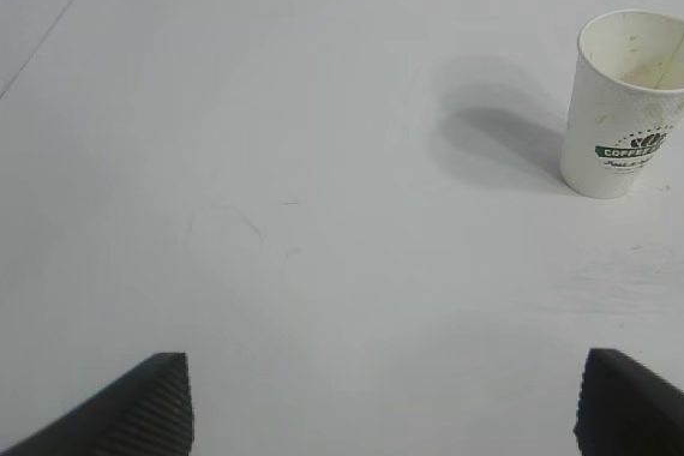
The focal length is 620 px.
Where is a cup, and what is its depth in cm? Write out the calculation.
Position in the image: (643, 66)
Edge pixels: (577, 66), (669, 133)
Size in the image = √((669 − 577)² + (133 − 66)²) = 114 px
True size ≈ 7.6 cm
Depth = focal length × true size ÷ size in the image = 620 × 7.6 ÷ 114 = 41.3 cm
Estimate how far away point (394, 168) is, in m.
0.49
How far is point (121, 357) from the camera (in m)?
0.40
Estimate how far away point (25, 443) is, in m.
0.09
